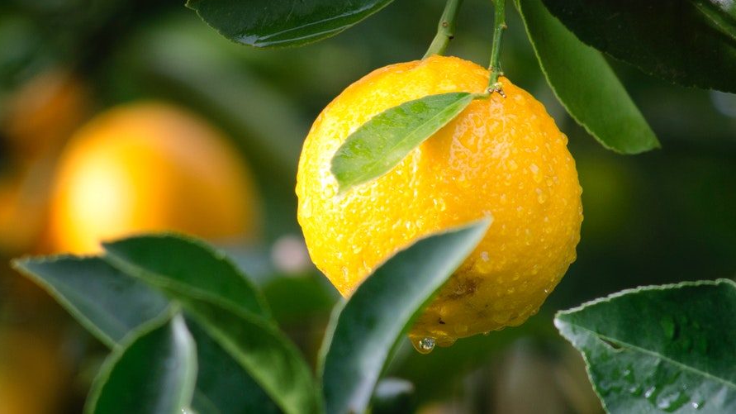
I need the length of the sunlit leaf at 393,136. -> Best guess, 1.4 in.
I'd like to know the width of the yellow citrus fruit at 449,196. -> Around 2.6 in across.
